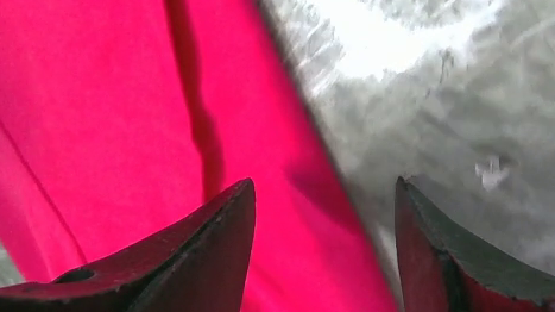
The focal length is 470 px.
Input: For the next grasp on the crimson cloth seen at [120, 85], shift left or shift right?
A: right
B: left
Output: B: left
Input: What is the depth value of the crimson cloth?
A: 457 millimetres
B: 126 millimetres
C: 194 millimetres
D: 298 millimetres
Output: C: 194 millimetres
